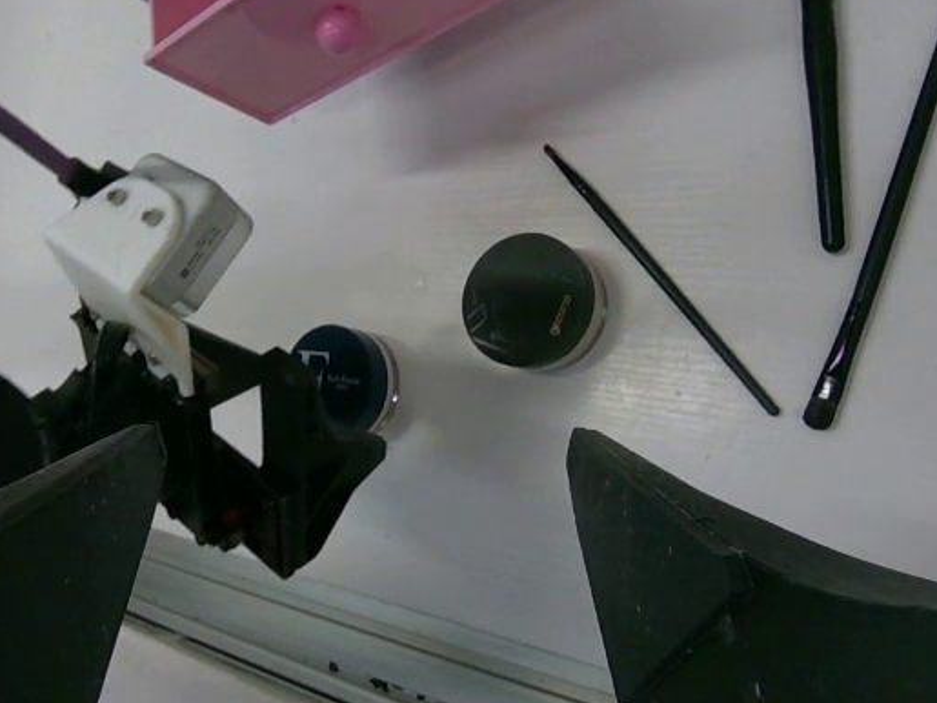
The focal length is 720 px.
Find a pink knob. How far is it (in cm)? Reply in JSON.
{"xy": [339, 28], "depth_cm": 28.0}
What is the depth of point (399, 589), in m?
0.374
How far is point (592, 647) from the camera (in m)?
0.314
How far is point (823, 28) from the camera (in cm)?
28.4
